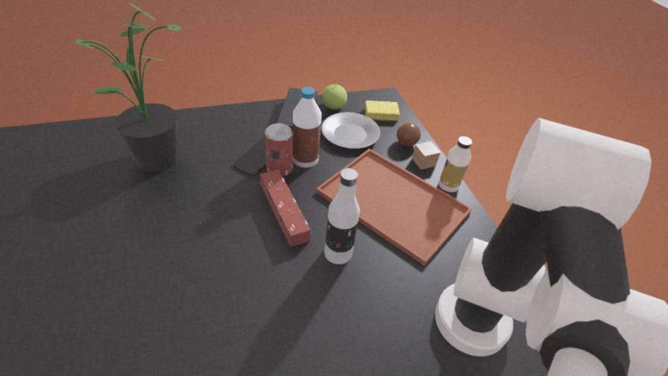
> Depth of the phone near (253, 159) from the viewer, in cm? A rough figure will do. Use a full sentence.
The distance between the lens and the phone near (253, 159) is 110cm.
> Is the bottle near (342, 220) more distant from the camera than 30cm?
yes
> How far into the scene is the ball near (408, 134), counting from the camera, in cm? A rough figure will do. Use a full sentence.
The picture puts the ball near (408, 134) at a depth of 115cm.
> the depth at the can near (279, 148), in cm? A rough figure will do. Use a full sentence.
The scene depth at the can near (279, 148) is 100cm.
> Depth of pixel (610, 204) from the viewer, in cm? A rough figure will do. Use a full sentence.
Along the camera's viewing axis, pixel (610, 204) is 45cm out.
> the depth at pixel (525, 318), in cm? A rough figure will do. Use a full sentence.
The distance from the camera to pixel (525, 318) comes out to 68cm.
> What's the camera's distance to pixel (460, 302), in cm? A rough figure will do. Use a full sentence.
Measured from the camera, pixel (460, 302) is 77cm away.
